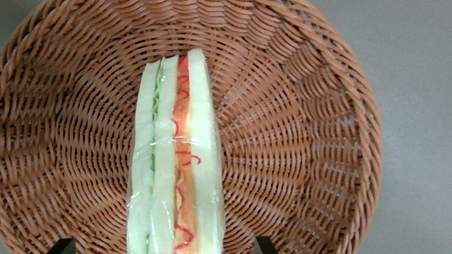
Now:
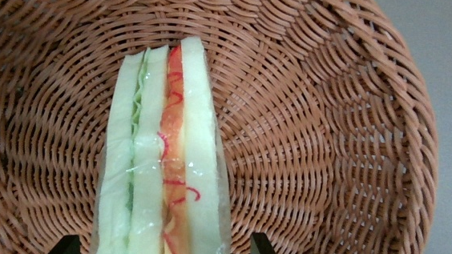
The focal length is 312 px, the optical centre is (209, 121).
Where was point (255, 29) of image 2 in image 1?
[245, 40]
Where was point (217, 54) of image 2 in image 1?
[216, 60]
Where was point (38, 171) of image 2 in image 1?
[79, 153]
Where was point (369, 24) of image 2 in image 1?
[327, 38]
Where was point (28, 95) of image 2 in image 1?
[72, 94]
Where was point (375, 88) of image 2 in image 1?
[333, 85]
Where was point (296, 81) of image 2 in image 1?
[278, 80]
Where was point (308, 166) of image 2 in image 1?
[290, 147]
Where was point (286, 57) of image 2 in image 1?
[270, 62]
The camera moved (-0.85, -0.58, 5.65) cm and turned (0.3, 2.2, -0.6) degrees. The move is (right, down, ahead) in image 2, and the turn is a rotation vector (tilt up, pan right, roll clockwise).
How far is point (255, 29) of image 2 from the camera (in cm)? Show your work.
Same point in image 1: (245, 40)
Lens distortion: small
With the camera's turn undone = (245, 40) rotated by (-0.3, -2.2, 0.6) degrees = (234, 42)
Shift in x = 234 - 255 = -21 px
Pixels from centre = 234 - 209 = 25 px
Depth = (focal length · move right - pixels from centre · move ahead) / shift = (312 · (-0.85) - 25 · 5.65) / (-21) = (-265.2 - 141.25) / (-21) = -406.45 / (-21) = 19.4 cm
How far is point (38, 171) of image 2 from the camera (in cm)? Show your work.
Same point in image 1: (79, 153)
Lens distortion: small
With the camera's turn undone = (79, 153) rotated by (-0.3, -2.2, 0.6) degrees = (64, 154)
Shift in x = 64 - 38 = 26 px
Pixels from centre = 64 - 209 = -145 px
Depth = (focal length · move right - pixels from centre · move ahead) / shift = (312 · (-0.85) - (-145) · 5.65) / 26 = (-265.2 - (-819.25)) / 26 = 554.05 / 26 = 21.3 cm
